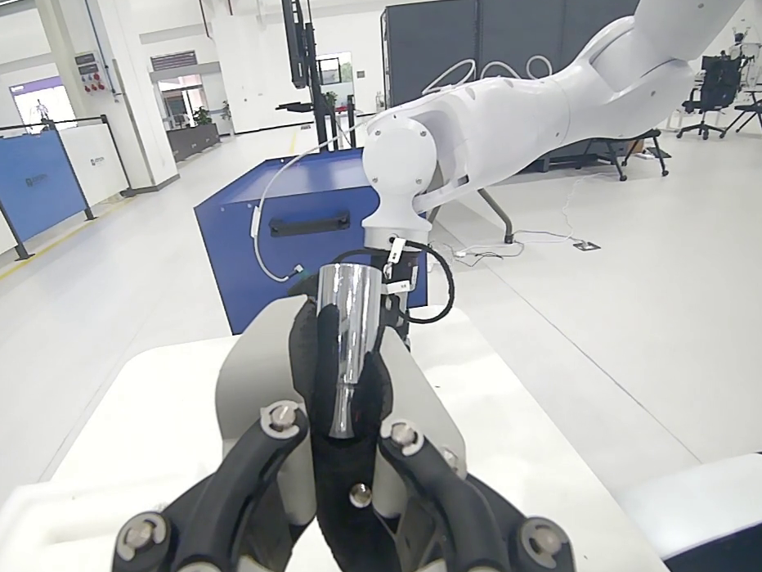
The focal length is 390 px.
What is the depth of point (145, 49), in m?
5.87
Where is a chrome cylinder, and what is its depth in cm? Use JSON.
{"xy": [351, 322], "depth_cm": 12.3}
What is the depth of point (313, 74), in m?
2.55
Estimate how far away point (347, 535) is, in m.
0.11
